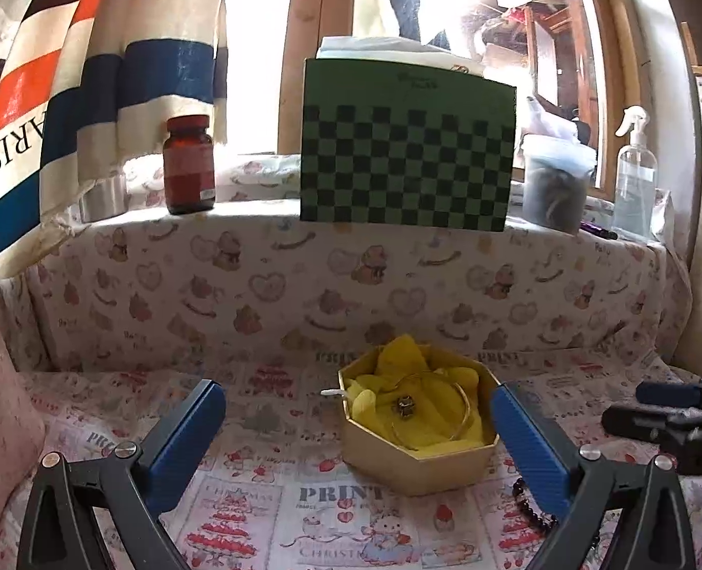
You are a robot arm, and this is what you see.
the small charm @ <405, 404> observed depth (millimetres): 229
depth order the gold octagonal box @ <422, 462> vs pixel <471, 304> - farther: pixel <471, 304>
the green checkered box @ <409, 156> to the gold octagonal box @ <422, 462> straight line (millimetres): 209
